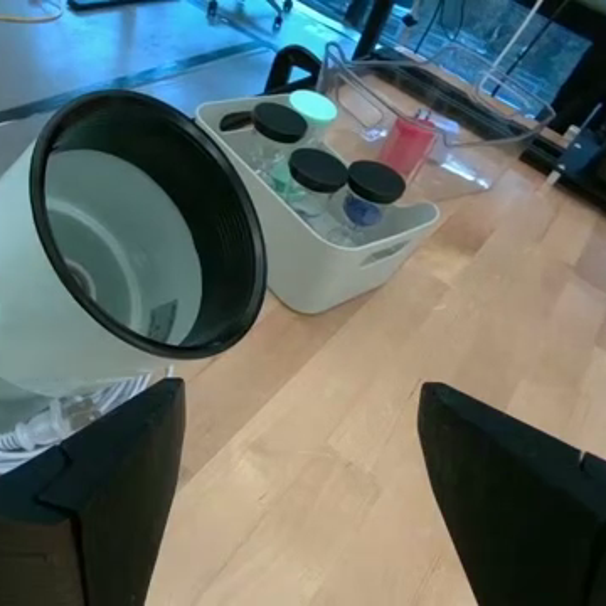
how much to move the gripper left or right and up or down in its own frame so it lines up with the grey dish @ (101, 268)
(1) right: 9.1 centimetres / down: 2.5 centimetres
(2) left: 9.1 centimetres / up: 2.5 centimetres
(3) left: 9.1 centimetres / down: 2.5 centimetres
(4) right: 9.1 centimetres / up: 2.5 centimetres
(3) left: 9.1 centimetres / down: 2.5 centimetres

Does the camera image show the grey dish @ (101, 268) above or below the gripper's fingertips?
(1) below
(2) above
(2) above

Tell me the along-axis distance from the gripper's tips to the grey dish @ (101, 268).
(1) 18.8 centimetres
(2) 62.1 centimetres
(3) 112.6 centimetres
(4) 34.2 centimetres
(1) 18.8 centimetres

